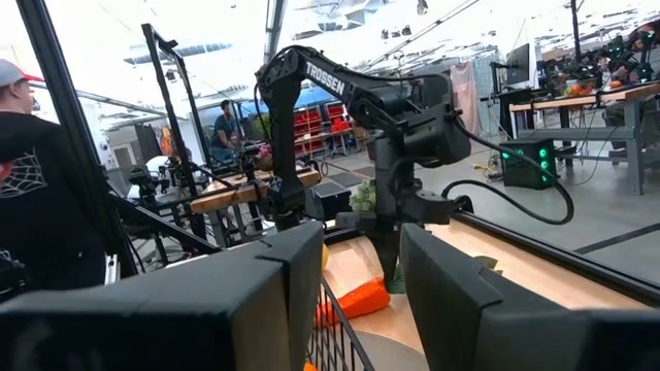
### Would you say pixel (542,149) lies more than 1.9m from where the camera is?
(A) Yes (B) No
A

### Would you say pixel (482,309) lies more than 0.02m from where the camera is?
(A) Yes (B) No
A

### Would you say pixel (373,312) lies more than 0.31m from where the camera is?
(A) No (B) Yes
B

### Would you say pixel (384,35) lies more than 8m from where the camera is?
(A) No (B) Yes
A

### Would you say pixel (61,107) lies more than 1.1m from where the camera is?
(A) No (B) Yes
A

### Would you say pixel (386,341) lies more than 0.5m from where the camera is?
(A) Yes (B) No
B

